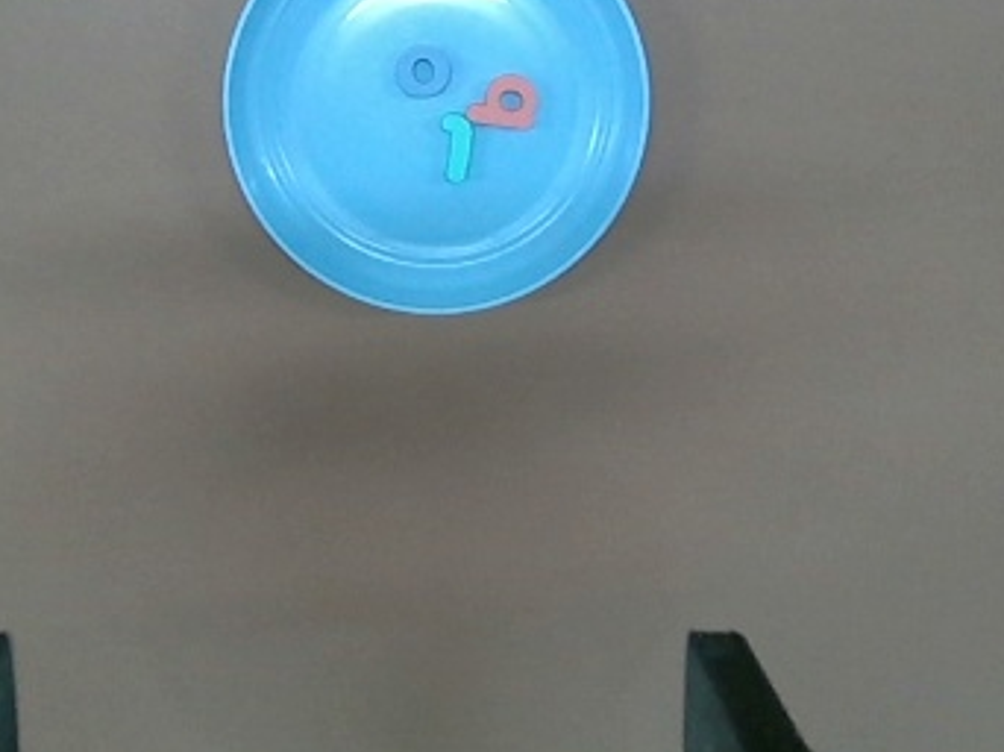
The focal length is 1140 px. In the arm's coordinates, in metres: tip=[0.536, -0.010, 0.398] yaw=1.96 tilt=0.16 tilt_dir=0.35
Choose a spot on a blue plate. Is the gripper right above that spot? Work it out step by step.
Blue plate: pixel (438, 89)
Where the gripper would land: (408, 154)
Offset right in the image ~ 0.015 m
Offset up in the image ~ 0.032 m
Image right, in the arm's axes = (cos(yaw), sin(yaw)) = (cos(1.96), sin(1.96)) = (-0.379, 0.925)
Image up, in the arm's axes = (-sin(yaw), cos(yaw)) = (-0.925, -0.379)
Move = offset right * image right + offset up * image up = 0.015 * (-0.379, 0.925) + 0.032 * (-0.925, -0.379) = (-0.035, 0.002) m
Goal = tip + move = (0.536, -0.010) + (-0.035, 0.002) = (0.501, -0.008) m
Distance to move = sqrt((-0.035)**2 + 0.002**2) = 0.035 m
Lined up (within 0.02 m)? 0.035 >= 0.02, so no
